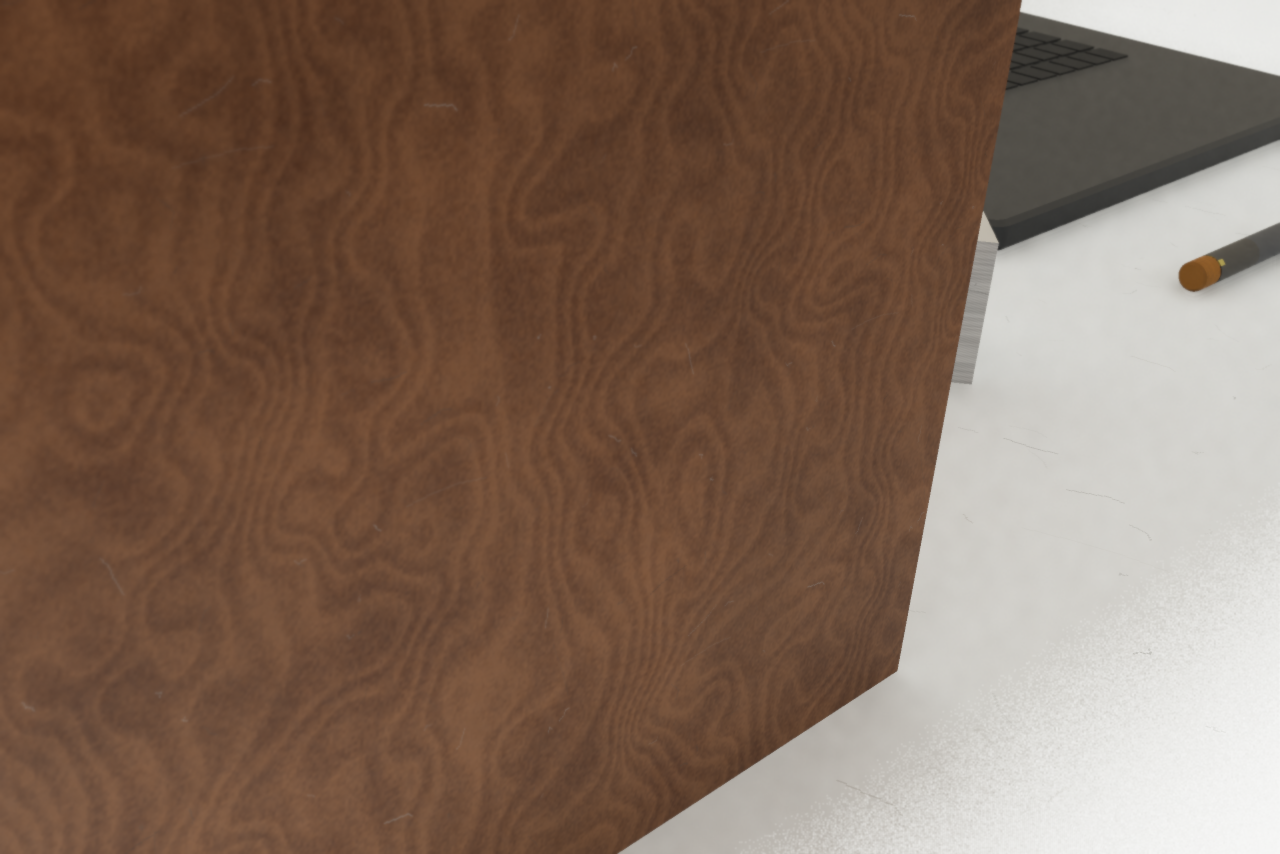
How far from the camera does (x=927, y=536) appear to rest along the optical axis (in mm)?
475

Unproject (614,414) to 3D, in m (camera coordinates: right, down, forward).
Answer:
(-0.004, -0.002, 0.297)

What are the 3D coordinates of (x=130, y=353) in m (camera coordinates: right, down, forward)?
(-0.059, -0.008, 0.218)

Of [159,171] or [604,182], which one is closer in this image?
[159,171]

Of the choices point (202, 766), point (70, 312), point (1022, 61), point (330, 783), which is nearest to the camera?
point (70, 312)

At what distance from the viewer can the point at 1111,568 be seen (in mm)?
470

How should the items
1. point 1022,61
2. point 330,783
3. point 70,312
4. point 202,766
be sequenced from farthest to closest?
point 1022,61, point 330,783, point 202,766, point 70,312

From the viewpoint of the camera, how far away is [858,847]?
0.355 m

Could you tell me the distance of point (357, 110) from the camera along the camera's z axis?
23.2cm

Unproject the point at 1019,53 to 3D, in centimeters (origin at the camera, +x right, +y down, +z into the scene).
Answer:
(18.7, -18.4, 93.5)

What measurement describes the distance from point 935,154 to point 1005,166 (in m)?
0.414

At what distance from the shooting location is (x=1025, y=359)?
0.593 meters

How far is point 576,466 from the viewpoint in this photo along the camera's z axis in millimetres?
294

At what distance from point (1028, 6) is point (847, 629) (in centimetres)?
80.1

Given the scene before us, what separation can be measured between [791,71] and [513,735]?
0.380 ft

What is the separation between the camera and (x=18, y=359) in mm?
206

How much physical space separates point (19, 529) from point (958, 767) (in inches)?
8.80

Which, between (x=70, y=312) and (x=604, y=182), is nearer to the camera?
(x=70, y=312)

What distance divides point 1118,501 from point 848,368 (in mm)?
181

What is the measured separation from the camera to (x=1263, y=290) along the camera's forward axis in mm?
679

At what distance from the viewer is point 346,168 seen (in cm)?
23.4

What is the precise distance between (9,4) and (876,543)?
234 mm
